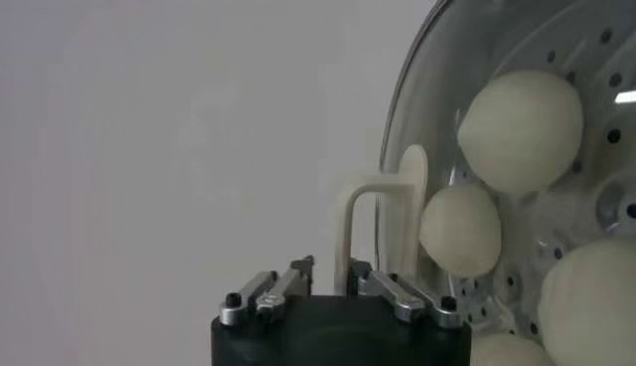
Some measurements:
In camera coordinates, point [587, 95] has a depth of one hundred seventy-seven millimetres.
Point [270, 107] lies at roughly four hundred forty-seven millimetres from the camera.
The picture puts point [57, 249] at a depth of four hundred fifty-four millimetres.
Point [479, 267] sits two hundred forty-eight millimetres from the camera.
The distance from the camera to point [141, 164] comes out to four hundred forty-three millimetres.
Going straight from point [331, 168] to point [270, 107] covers one hundred nineteen millimetres.
